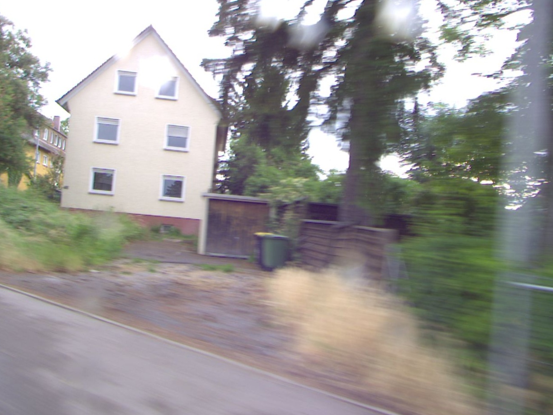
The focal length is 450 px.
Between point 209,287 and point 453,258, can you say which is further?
point 209,287

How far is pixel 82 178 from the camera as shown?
78.2 feet

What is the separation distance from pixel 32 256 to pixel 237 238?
354 inches

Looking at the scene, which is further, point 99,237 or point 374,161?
point 99,237

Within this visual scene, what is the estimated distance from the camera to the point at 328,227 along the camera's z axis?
11.5 m

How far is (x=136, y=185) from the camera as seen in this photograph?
955 inches

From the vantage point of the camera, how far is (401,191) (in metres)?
16.2

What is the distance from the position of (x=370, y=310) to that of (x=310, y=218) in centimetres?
768

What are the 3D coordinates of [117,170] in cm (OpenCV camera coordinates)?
(-877, -199, 2415)

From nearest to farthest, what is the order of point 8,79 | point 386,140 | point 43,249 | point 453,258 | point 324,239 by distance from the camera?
point 453,258, point 386,140, point 43,249, point 324,239, point 8,79

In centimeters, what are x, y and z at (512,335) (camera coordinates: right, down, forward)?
(180, 95, 352)

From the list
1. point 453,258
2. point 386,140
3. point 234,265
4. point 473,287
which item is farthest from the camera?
point 234,265

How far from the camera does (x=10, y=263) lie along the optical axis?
7977 mm

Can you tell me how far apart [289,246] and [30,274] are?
7286 mm

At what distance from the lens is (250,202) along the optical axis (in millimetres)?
17401

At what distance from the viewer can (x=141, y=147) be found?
24381mm

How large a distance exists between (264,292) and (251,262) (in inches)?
267

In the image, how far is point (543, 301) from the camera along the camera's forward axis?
6435 millimetres

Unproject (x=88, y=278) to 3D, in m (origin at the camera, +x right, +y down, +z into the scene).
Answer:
(-3.79, 1.38, 8.71)

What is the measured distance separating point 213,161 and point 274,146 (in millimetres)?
16995

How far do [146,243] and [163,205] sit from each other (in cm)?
623

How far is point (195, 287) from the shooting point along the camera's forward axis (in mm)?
9324

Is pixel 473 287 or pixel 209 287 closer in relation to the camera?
pixel 473 287
